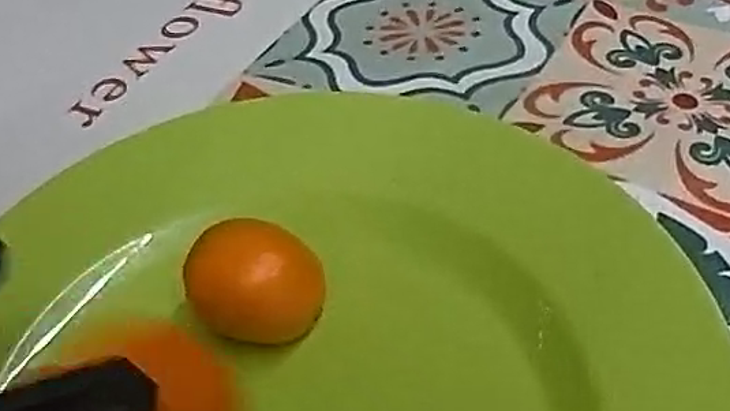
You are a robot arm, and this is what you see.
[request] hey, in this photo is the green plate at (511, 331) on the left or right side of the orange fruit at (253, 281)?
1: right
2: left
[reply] 1
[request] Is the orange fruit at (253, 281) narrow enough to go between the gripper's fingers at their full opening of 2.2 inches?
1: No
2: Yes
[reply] 2
